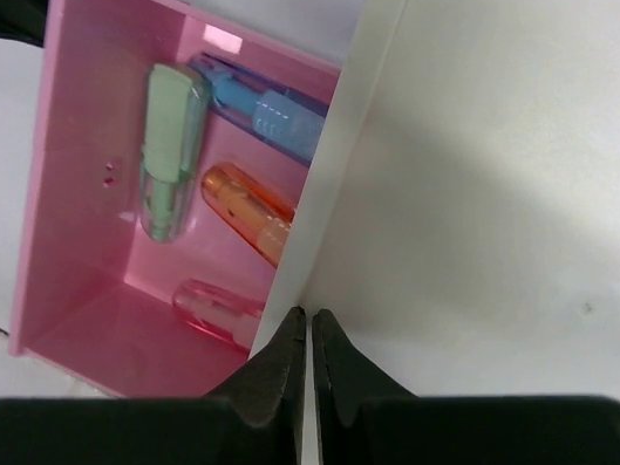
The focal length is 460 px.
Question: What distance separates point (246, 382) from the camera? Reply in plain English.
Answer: Point (246, 382) is at a depth of 0.086 metres.

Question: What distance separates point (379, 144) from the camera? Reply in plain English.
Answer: Point (379, 144) is at a depth of 0.127 metres.

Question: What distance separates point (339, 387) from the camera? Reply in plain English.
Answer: Point (339, 387) is at a depth of 0.083 metres.

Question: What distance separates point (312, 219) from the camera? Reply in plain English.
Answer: Point (312, 219) is at a depth of 0.137 metres.

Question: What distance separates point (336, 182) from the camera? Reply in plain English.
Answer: Point (336, 182) is at a depth of 0.132 metres.

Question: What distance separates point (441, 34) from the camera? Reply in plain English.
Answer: Point (441, 34) is at a depth of 0.116 metres.

